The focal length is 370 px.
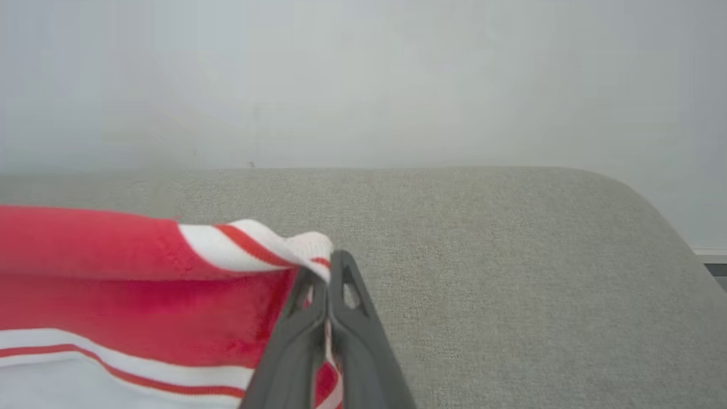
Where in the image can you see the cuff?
[305, 248]

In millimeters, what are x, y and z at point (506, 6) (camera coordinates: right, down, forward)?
(159, -220, 428)

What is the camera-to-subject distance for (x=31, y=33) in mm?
452

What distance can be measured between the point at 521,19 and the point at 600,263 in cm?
29.2

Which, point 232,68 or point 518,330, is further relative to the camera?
point 232,68

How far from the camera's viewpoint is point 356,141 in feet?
1.777

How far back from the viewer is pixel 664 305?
0.265 metres

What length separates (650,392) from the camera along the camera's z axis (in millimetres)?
215

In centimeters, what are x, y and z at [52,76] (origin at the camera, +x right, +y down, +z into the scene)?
(-43.7, -18.0, 49.0)

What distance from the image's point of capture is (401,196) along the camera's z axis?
355 millimetres

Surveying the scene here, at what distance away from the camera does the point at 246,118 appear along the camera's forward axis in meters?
0.524

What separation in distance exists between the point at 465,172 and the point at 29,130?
2.156ft

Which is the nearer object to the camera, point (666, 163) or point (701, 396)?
point (701, 396)

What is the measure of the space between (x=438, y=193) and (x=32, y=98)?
0.599 m

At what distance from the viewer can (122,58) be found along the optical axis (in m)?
0.473

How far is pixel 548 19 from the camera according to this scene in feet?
1.427

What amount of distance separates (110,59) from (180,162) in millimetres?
168
